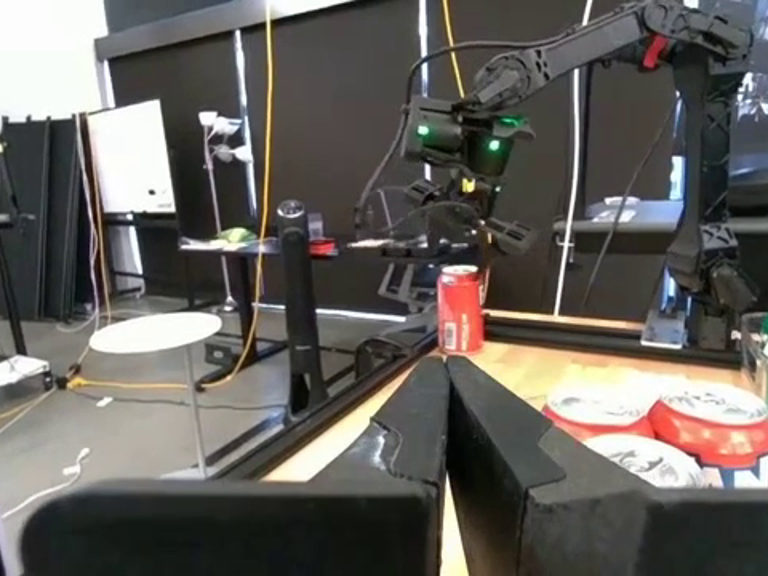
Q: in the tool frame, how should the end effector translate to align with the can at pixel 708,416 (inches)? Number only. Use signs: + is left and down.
[-6.6, 4.1]
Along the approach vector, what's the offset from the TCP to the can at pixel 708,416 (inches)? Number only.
5.8
